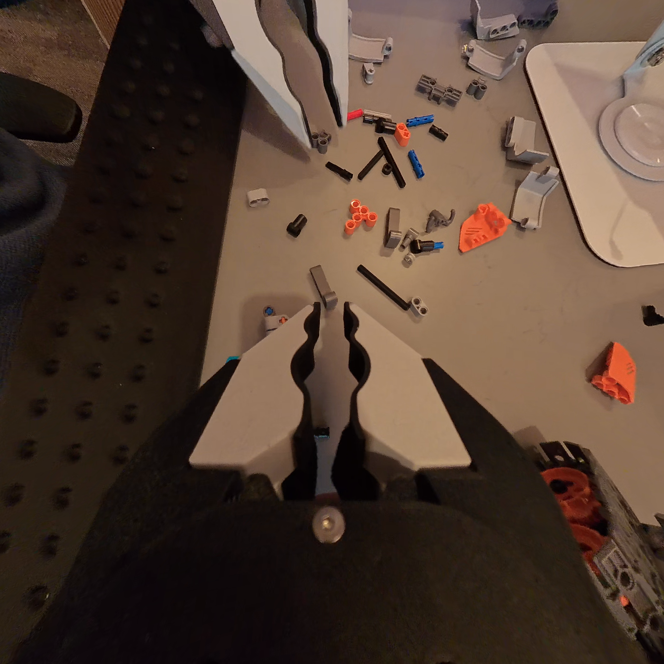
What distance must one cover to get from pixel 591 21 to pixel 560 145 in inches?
6.58

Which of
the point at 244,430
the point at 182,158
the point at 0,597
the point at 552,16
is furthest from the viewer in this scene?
the point at 552,16

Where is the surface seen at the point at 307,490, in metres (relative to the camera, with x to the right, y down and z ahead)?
(-0.015, 0.098, 0.171)

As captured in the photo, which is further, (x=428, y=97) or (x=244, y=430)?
(x=428, y=97)

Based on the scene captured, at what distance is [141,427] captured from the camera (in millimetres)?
153

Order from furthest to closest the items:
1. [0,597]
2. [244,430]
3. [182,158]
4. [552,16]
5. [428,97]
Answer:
[552,16]
[428,97]
[182,158]
[0,597]
[244,430]

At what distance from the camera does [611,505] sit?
0.387ft

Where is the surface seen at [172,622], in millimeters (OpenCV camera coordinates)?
(-22, 41, 39)

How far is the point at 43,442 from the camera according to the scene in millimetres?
146

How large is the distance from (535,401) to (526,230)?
0.133 meters

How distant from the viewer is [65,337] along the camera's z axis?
158 millimetres

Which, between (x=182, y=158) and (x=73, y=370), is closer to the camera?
(x=73, y=370)

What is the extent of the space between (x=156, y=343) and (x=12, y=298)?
0.296 feet

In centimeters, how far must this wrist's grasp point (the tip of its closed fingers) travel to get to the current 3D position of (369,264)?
7.0

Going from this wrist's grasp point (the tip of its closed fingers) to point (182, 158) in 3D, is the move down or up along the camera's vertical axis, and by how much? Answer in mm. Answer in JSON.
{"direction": "up", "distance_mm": 102}

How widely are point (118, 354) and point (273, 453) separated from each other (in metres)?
0.144

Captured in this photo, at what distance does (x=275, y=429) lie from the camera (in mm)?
71

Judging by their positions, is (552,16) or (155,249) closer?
(155,249)

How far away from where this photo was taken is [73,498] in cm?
14.2

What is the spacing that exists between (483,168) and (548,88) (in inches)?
4.38

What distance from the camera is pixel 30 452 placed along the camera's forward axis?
5.70 inches

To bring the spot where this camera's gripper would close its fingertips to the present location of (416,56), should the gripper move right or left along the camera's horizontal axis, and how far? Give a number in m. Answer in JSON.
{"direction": "right", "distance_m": 0.076}

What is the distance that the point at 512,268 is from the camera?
21.5cm

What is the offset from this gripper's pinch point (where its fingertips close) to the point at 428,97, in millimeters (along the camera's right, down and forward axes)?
(83, -189, 89)

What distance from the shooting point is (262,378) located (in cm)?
8.6

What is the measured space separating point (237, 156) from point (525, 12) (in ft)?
1.066

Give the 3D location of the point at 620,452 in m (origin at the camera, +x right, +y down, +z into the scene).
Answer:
(0.198, 0.083, 0.191)
